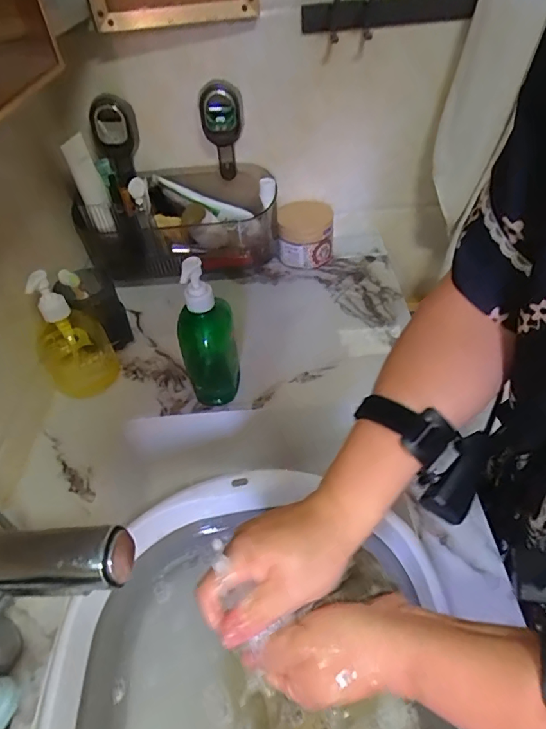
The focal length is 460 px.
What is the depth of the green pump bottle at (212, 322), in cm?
53.9
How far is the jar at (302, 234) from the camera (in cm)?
78.5
